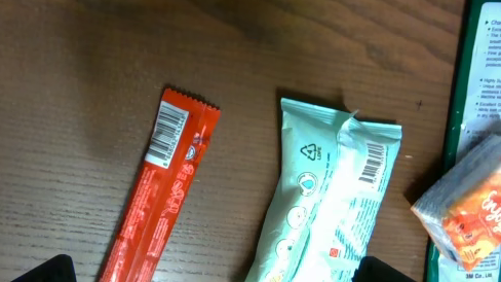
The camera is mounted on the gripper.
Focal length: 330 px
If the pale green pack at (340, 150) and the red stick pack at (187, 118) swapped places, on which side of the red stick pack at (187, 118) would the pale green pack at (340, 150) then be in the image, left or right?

left

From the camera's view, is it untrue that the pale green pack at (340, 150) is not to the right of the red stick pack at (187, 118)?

yes

